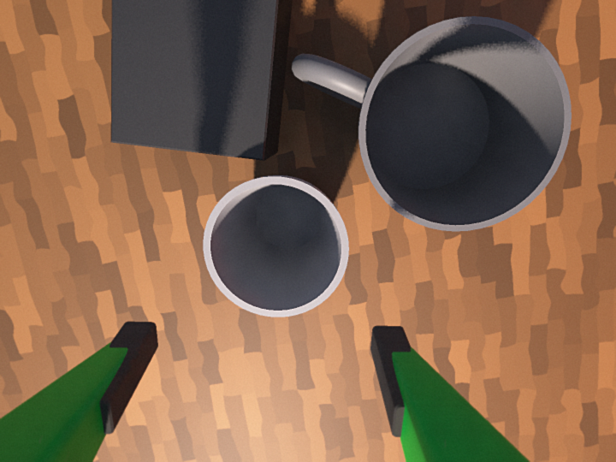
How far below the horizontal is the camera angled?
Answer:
approximately 76°
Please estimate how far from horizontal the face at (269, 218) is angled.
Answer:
approximately 0°
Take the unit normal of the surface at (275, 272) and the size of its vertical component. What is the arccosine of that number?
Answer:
approximately 81°
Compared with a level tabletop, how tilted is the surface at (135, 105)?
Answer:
approximately 0°
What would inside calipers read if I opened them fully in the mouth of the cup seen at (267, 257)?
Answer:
approximately 5.3 centimetres
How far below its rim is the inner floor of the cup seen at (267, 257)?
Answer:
approximately 6.3 centimetres
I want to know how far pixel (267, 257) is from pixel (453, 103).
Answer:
approximately 12.3 centimetres
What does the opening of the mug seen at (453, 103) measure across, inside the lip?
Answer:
approximately 7.3 centimetres
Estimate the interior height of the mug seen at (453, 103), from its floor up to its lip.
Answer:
approximately 6.1 centimetres
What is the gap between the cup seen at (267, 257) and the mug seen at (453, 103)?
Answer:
approximately 1.7 centimetres
